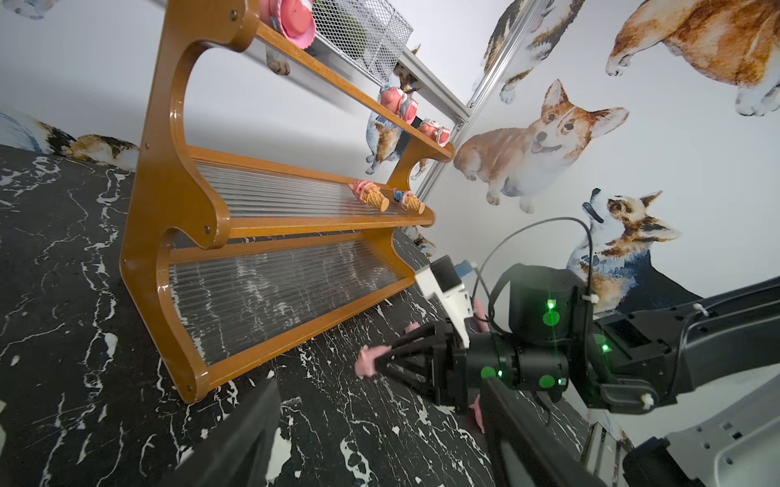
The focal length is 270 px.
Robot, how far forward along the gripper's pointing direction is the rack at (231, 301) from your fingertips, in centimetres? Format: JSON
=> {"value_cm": 22.3}
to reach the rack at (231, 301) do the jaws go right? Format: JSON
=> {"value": false}
